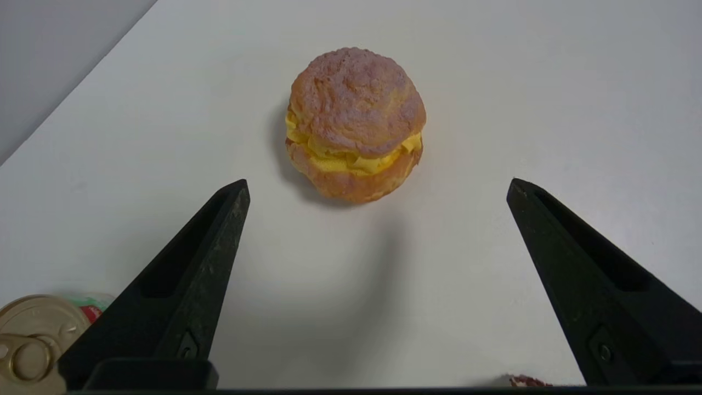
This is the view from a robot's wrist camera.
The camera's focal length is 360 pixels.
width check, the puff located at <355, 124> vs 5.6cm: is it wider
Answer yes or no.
yes
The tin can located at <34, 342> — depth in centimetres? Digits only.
18.4
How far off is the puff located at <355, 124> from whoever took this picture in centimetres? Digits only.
16.2
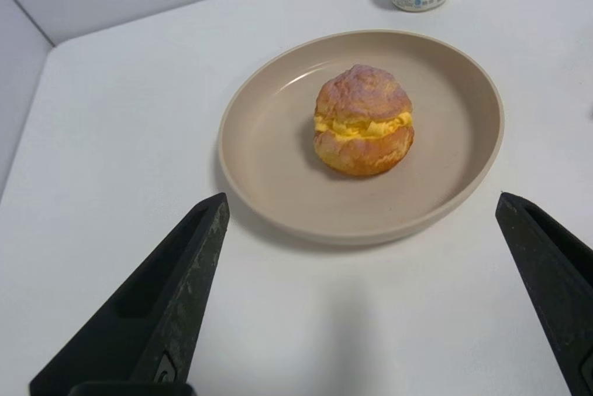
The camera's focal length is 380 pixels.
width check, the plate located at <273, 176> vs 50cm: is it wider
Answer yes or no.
no
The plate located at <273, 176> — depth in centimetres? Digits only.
29.4
